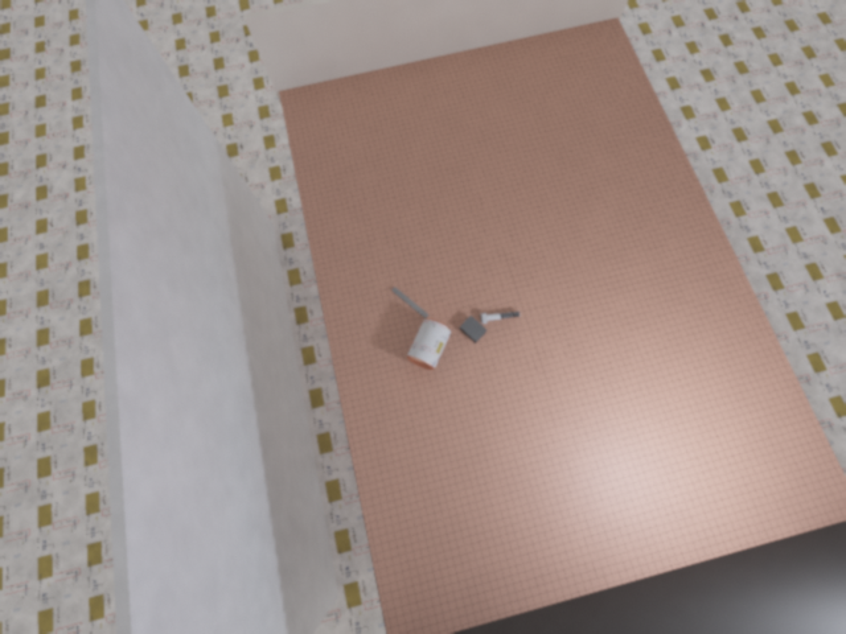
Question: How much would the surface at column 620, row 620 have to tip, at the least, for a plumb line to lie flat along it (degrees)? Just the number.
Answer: 0

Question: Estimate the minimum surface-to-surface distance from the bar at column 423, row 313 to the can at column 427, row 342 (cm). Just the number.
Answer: 1.9

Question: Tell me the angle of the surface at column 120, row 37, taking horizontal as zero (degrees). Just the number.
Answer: 90

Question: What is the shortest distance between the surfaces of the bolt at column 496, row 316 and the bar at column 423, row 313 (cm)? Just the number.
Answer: 13.3

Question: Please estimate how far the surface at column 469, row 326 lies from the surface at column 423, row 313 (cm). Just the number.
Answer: 12.5

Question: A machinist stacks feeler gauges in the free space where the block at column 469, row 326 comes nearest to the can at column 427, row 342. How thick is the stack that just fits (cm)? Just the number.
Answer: 2.8

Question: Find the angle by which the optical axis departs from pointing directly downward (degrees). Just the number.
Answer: 17

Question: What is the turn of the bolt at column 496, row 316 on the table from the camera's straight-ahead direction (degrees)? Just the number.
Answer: 87

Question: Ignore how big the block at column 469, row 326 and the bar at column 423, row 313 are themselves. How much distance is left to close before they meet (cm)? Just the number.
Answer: 8.6

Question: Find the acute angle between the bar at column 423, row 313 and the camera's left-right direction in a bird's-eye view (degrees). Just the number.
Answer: 41

